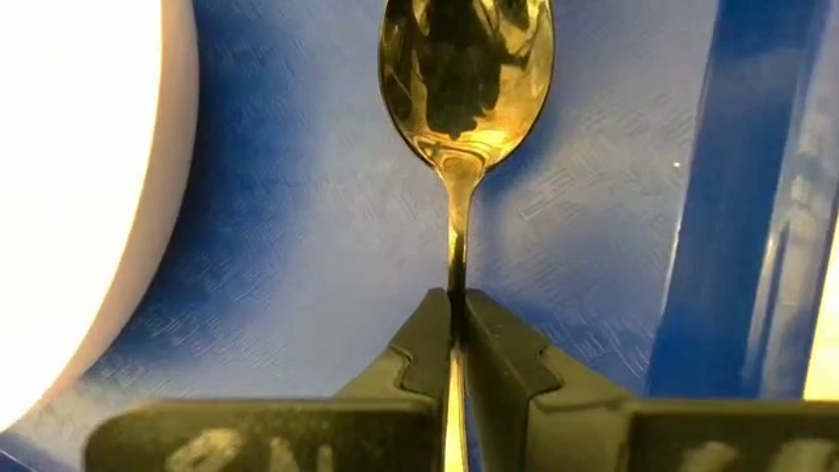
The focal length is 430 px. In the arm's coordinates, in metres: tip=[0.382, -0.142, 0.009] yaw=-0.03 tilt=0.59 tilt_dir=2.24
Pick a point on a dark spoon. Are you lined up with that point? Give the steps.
Dark spoon: pixel (467, 72)
Going straight down, the gripper lands at: (472, 307)
Gap right in the picture ≈ 0.006 m
Gap up in the picture ≈ 0.056 m
Picture right, in the arm's axes = (cos(yaw), sin(yaw)) = (cos(-0.03), sin(-0.03)) = (1.000, -0.030)
Picture up, in the arm's axes = (-sin(yaw), cos(yaw)) = (0.030, 1.000)
Move = gap right * picture right + gap up * picture up = 0.006 * (1.000, -0.030) + 0.056 * (0.030, 1.000) = (0.008, 0.056) m
Target = tip + move = (0.382, -0.142) + (0.008, 0.056) = (0.390, -0.086) m
Length of the move = sqrt(0.008^2 + 0.056^2) = 0.057 m
Lined up (within 0.02 m)? 0.057 >= 0.02, so no
